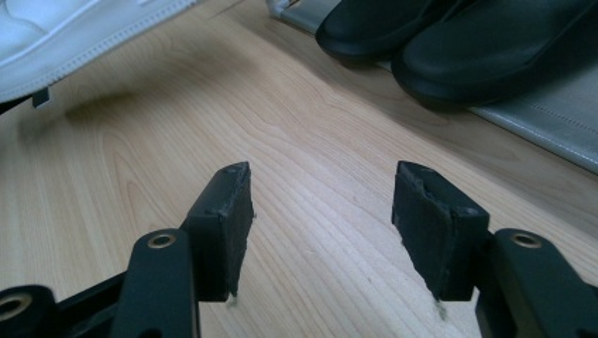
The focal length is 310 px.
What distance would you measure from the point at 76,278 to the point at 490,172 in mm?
304

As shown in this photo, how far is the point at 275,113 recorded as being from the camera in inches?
11.07

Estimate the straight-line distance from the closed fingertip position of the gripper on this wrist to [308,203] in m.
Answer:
0.11

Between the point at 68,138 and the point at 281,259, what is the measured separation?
0.29 metres

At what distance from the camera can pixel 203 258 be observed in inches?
2.83

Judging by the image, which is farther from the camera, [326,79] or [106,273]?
[326,79]

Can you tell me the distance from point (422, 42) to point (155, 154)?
249mm

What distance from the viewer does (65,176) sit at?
0.976 ft

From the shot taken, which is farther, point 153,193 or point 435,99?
point 153,193

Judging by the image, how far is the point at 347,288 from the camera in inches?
7.11

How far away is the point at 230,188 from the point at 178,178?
0.650 feet

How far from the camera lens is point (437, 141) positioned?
225 mm

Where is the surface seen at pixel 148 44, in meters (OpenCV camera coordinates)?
(-0.205, -0.171, 0.419)

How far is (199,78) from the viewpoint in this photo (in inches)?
13.49

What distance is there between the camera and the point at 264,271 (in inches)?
7.80

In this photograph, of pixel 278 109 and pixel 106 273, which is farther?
pixel 278 109

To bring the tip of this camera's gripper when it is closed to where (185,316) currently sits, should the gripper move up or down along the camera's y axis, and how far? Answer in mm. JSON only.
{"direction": "down", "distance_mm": 18}

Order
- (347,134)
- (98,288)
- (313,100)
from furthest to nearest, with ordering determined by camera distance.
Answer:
(313,100)
(347,134)
(98,288)

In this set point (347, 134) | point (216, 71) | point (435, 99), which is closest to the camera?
point (435, 99)

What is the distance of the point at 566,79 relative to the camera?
225mm

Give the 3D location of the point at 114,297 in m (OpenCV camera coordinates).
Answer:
(-0.039, 0.028, 0.065)

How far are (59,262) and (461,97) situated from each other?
32.4 centimetres

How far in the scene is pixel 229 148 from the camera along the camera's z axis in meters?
0.27

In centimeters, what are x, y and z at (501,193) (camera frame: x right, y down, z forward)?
(12.8, 1.6, 19.2)

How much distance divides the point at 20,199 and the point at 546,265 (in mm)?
394

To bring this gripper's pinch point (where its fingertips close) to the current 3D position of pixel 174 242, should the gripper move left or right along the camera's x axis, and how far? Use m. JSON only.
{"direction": "left", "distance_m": 0.036}

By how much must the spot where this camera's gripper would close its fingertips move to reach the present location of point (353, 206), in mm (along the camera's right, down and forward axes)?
(29, 19, 98)
